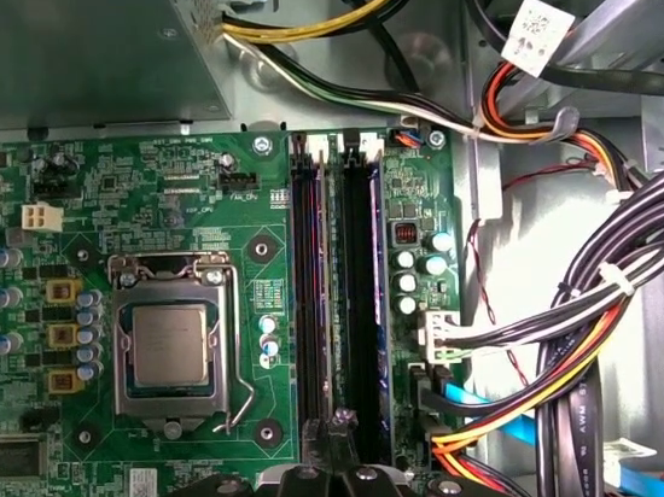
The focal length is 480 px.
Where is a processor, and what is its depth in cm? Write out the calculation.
Location: (170, 340)
Edges: (170, 305), (170, 386)
Apparent size = 386 - 305 = 81 px
Physical size ≈ 3.2 cm
Distance = focal length · physical size / apparent size = 480 · 3.2 / 81 = 19.0 cm
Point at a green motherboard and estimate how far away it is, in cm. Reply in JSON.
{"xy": [168, 188], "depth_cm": 20.1}
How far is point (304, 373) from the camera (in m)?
0.19
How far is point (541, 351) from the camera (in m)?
0.15
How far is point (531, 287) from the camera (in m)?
0.21
